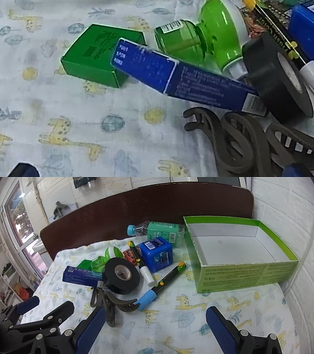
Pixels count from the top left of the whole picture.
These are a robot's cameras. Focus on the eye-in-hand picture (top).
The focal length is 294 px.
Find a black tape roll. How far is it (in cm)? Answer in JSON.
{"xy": [279, 82], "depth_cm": 17.4}
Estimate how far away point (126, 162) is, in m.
0.201
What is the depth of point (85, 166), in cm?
19.9
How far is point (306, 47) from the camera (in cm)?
24.4
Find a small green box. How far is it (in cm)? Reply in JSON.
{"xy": [100, 54], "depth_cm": 25.4}
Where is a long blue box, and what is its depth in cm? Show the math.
Location: (182, 80)
Edges: (179, 98), (192, 64)
Span in pixels = sqrt((192 - 179)**2 + (98 - 64)**2) = 36 px
Physical span ~ 1.8 cm
Distance = focal length * physical span / span in pixels = 294 * 1.8 / 36 = 14.7 cm
